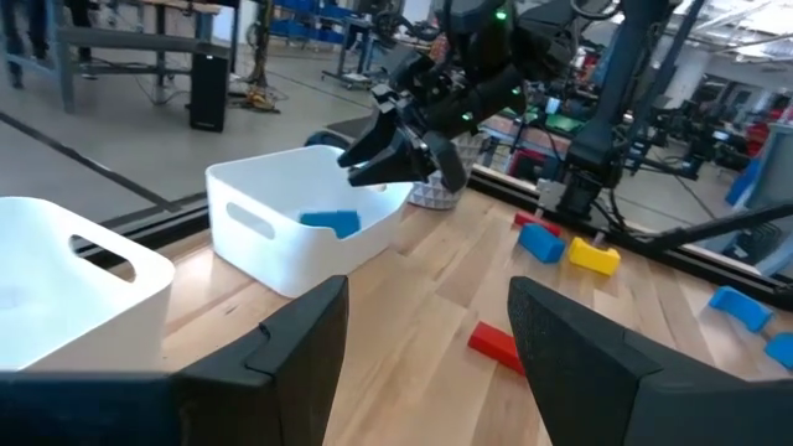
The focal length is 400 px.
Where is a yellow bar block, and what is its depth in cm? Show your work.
Pixel: (590, 258)
Endpoints: (569, 248), (618, 264)
Span in the image = sqrt((618 - 569)^2 + (264 - 248)^2) = 52 px
Actual span: about 7.0 cm
Depth = focal length * actual span / span in the image = 400 * 7.0 / 52 = 53.8 cm
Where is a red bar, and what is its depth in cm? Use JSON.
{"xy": [491, 341], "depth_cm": 35.9}
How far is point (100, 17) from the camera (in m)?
3.105
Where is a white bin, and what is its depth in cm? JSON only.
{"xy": [268, 187], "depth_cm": 43.5}
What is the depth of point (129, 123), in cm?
289.4
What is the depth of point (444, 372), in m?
0.329
